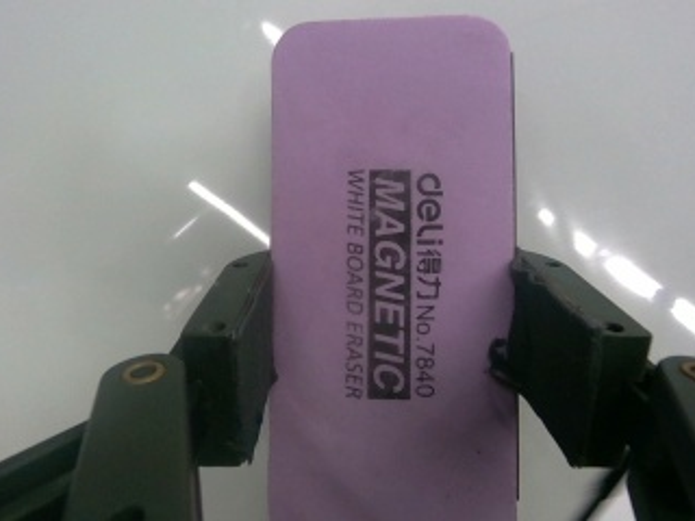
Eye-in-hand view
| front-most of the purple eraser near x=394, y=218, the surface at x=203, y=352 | The surface at x=203, y=352 |
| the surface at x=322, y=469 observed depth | 3.8 in |
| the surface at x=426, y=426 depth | 3.8 in |
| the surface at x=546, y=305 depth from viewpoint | 3.3 in |
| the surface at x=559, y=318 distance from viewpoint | 3.1 in |
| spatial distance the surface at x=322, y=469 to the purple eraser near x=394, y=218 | 2.1 in |
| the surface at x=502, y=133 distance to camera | 3.8 in |
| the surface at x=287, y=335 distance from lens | 3.9 in |
